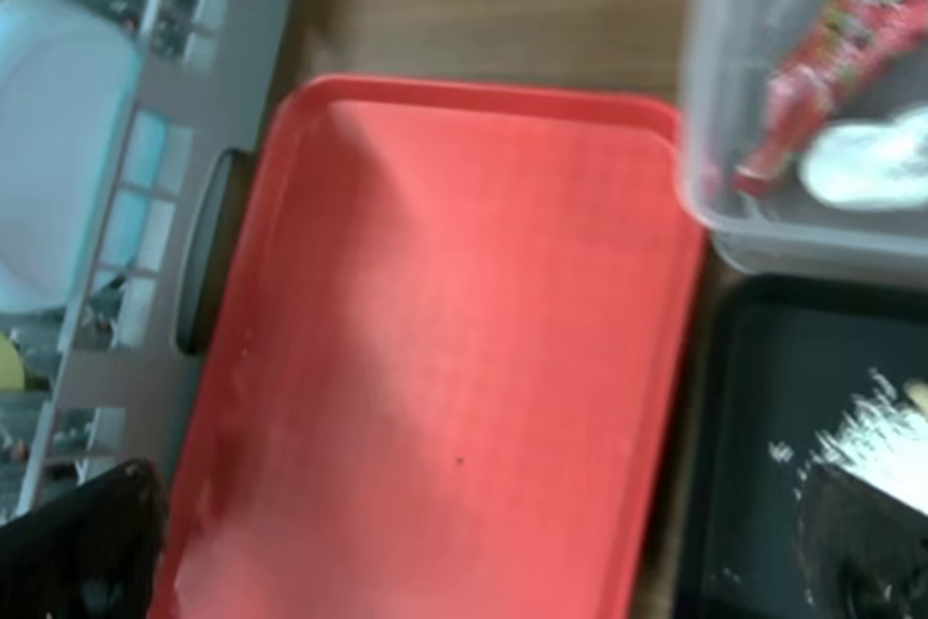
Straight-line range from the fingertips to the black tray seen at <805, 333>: 27.6 centimeters.
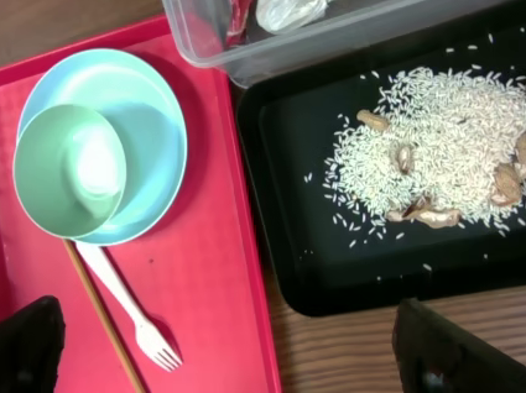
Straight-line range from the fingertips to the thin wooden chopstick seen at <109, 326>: 34.1 centimeters.
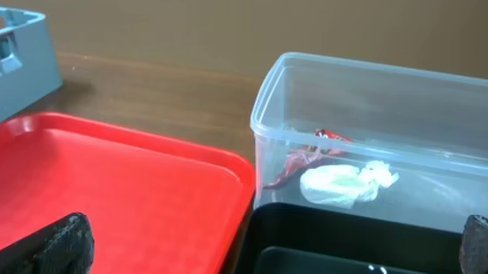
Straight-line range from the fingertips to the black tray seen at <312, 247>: 24.2 centimeters.
